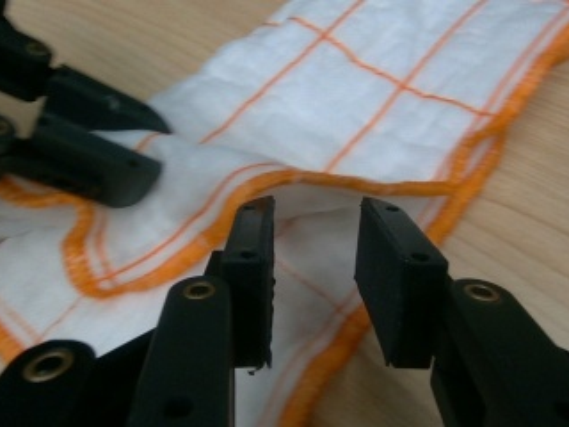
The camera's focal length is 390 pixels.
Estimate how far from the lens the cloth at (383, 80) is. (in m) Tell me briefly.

0.165 metres from the camera.

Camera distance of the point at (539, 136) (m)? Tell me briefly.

Close to 0.158 metres.

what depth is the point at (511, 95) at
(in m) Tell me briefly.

Roughly 0.149 metres.

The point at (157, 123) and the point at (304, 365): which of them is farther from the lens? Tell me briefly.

That's the point at (157, 123).

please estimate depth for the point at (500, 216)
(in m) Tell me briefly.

It's about 0.141 metres away.

